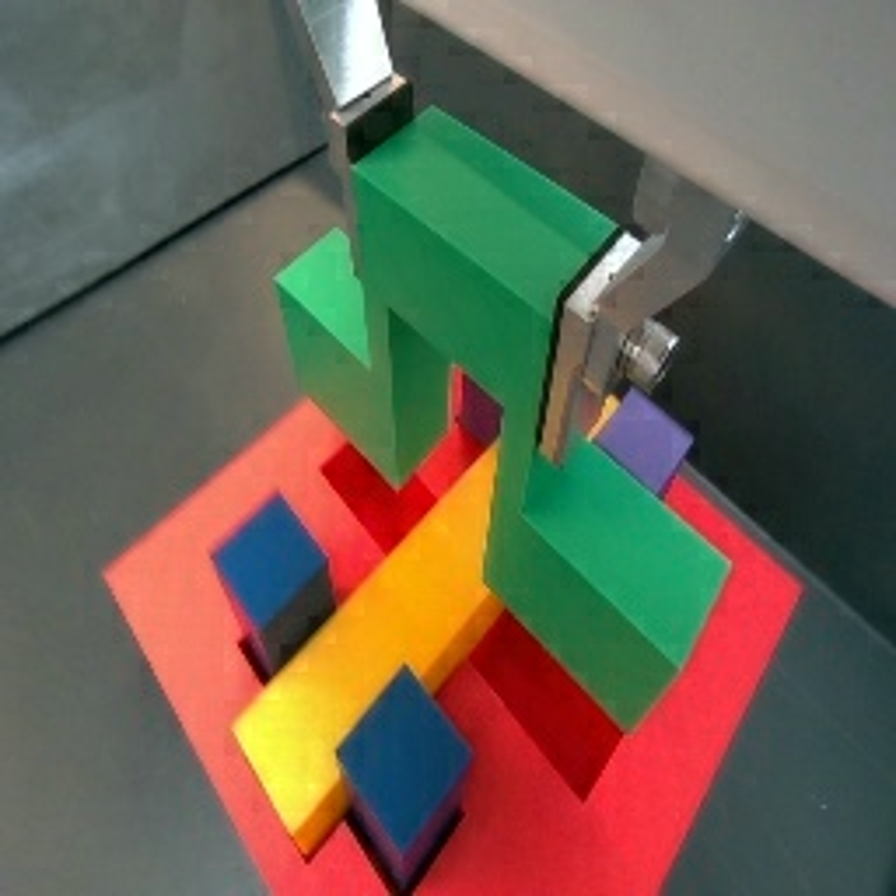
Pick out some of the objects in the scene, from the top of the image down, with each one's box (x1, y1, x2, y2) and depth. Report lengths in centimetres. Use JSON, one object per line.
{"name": "purple block", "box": [458, 374, 500, 444], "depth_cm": 27.3}
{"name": "purple block", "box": [595, 388, 693, 497], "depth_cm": 22.3}
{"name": "red board", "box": [105, 402, 798, 896], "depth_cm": 20.5}
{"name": "yellow block", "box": [234, 448, 500, 854], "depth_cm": 21.4}
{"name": "blue block", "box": [214, 494, 336, 676], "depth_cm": 18.8}
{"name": "blue block", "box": [336, 668, 472, 886], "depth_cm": 16.2}

